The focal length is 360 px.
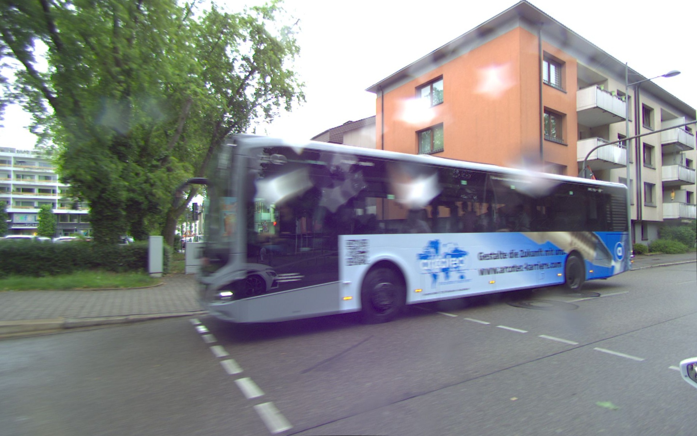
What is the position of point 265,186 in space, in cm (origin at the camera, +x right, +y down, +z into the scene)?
(-123, -47, 512)

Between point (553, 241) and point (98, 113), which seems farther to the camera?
point (98, 113)

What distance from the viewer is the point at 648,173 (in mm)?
26772

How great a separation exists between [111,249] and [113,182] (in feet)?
7.89

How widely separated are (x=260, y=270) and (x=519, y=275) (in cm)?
587

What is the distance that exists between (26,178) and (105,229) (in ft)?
308

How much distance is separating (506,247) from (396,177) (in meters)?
3.08

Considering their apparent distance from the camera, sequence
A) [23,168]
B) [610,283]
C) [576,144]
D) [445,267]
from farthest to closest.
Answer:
[23,168] > [576,144] > [610,283] > [445,267]

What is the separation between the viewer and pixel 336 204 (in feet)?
19.6

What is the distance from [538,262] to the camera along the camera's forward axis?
332 inches

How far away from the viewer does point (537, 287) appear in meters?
9.36

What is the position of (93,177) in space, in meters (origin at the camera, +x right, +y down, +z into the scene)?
(-8.41, -1.36, 11.69)

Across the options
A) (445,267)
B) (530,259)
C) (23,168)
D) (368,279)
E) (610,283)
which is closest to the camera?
(368,279)

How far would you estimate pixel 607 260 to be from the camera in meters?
10.1

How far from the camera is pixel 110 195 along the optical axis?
38.5 feet

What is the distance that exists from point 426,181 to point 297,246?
2.80 meters

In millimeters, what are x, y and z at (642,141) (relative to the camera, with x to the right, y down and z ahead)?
(21659, -5628, 26602)

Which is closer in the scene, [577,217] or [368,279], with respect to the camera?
[368,279]

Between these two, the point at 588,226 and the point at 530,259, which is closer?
the point at 530,259

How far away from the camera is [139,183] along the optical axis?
1248cm

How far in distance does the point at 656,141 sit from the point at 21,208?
10842 centimetres

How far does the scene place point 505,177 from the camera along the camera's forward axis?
26.3ft

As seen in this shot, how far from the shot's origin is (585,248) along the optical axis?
31.5ft
